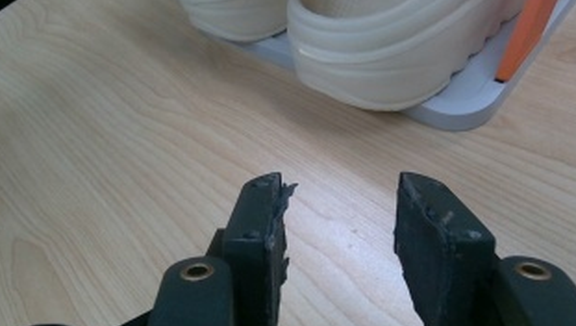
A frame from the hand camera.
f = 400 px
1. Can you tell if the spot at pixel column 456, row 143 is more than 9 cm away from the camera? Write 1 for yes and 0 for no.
1
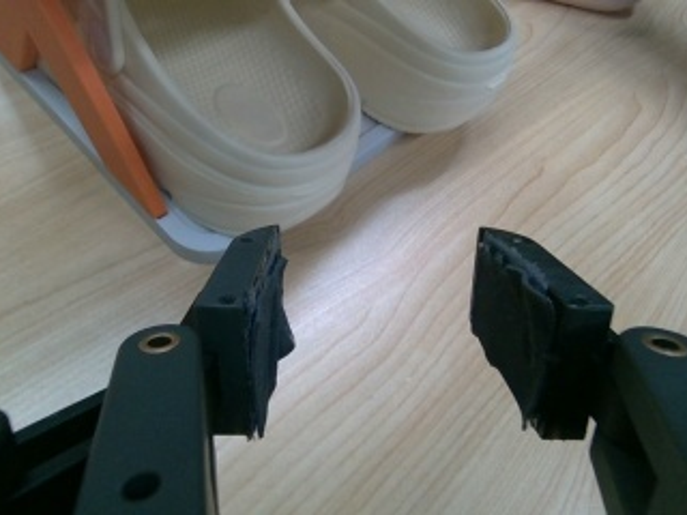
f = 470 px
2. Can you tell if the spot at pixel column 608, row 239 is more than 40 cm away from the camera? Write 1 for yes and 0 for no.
0
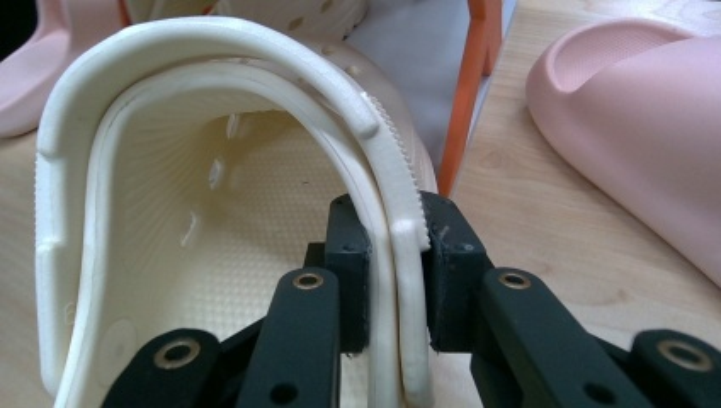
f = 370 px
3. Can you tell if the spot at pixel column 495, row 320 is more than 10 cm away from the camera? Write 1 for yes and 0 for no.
0
